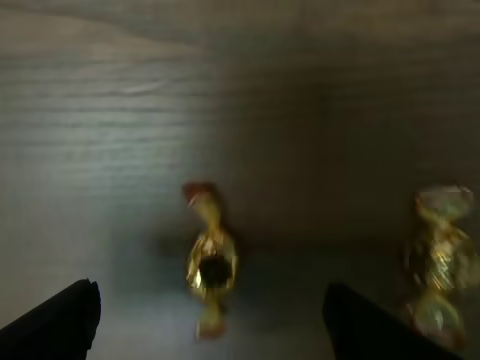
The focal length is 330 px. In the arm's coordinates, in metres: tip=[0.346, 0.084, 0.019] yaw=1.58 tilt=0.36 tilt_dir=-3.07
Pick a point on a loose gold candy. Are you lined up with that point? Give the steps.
Loose gold candy: at (212, 262)
Where the gripper would land: (218, 257)
Offset right in the picture ≈ -0.002 m
Offset up in the picture ≈ -0.002 m
Picture right, in the arm's axes = (cos(yaw), sin(yaw)) = (cos(1.58), sin(1.58)) = (-0.009, 1.000)
Picture up, in the arm's axes = (-sin(yaw), cos(yaw)) = (-1.000, -0.009)
Move = offset right * picture right + offset up * picture up = -0.002 * (-0.009, 1.000) + (-0.002) * (-1.000, -0.009) = (0.002, -0.002) m
New position = tip + move = (0.346, 0.084) + (0.002, -0.002) = (0.348, 0.082) m
Length of the move = sqrt(0.002^2 + (-0.002)^2) = 0.003 m
Lined up (within 0.02 m)? 0.003 < 0.02, so yes
